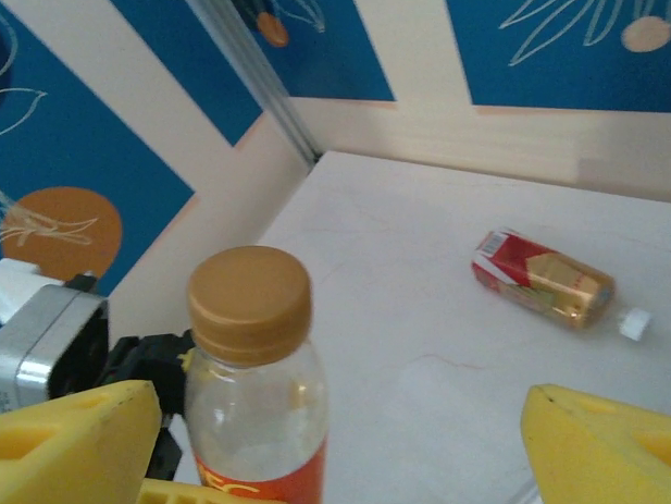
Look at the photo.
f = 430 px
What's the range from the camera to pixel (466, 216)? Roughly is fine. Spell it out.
sixty-three centimetres
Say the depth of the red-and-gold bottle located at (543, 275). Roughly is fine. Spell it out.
forty-six centimetres
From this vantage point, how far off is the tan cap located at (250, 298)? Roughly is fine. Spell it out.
thirteen centimetres
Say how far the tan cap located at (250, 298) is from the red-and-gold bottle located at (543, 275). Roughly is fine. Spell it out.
forty-one centimetres
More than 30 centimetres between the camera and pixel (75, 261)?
yes
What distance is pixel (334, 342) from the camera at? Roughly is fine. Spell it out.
sixty centimetres
